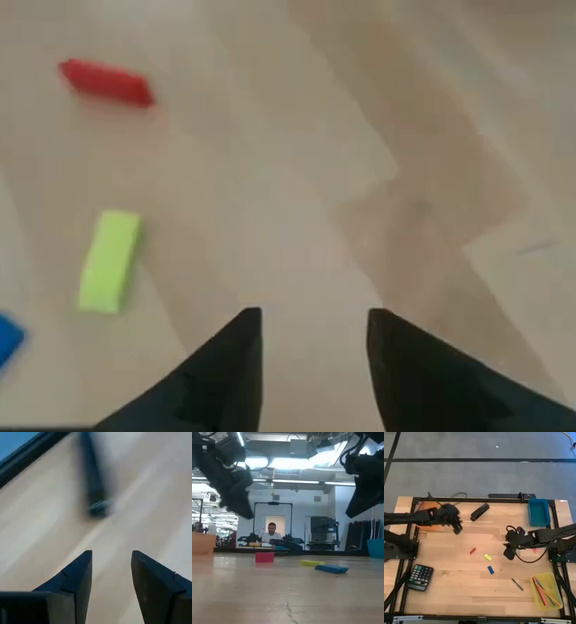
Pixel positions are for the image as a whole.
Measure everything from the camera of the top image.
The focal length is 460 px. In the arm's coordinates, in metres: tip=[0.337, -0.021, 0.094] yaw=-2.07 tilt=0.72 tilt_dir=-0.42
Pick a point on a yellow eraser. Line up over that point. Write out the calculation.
Yellow eraser: pixel (109, 259)
Where the gripper would land: (318, 371)
Gap right in the picture ~ -0.100 m
Gap up in the picture ~ 0.051 m
Picture right, in the arm's axes = (cos(yaw), sin(yaw)) = (cos(-2.07), sin(-2.07)) = (-0.479, -0.878)
Picture up, in the arm's axes = (-sin(yaw), cos(yaw)) = (0.878, -0.479)
Move = gap right * picture right + gap up * picture up = -0.100 * (-0.479, -0.878) + 0.051 * (0.878, -0.479) = (0.093, 0.063) m
New position = tip + move = (0.337, -0.021) + (0.093, 0.063) = (0.430, 0.042) m
Length of the move = sqrt(0.093**2 + 0.063**2) = 0.112 m
Lined up already (within 0.02 m)? 0.112 >= 0.02, so no
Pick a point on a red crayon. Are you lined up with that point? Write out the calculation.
Red crayon: pixel (105, 83)
Where the gripper would land: (318, 371)
Gap right in the picture ~ -0.112 m
Gap up in the picture ~ 0.149 m
Picture right, in the arm's axes = (cos(yaw), sin(yaw)) = (cos(-2.07), sin(-2.07)) = (-0.479, -0.878)
Picture up, in the arm's axes = (-sin(yaw), cos(yaw)) = (0.878, -0.479)
Move = gap right * picture right + gap up * picture up = -0.112 * (-0.479, -0.878) + 0.149 * (0.878, -0.479) = (0.184, 0.027) m
New position = tip + move = (0.337, -0.021) + (0.184, 0.027) = (0.521, 0.006) m
Length of the move = sqrt(0.184**2 + 0.027**2) = 0.186 m
Lined up (within 0.02 m)? 0.186 >= 0.02, so no
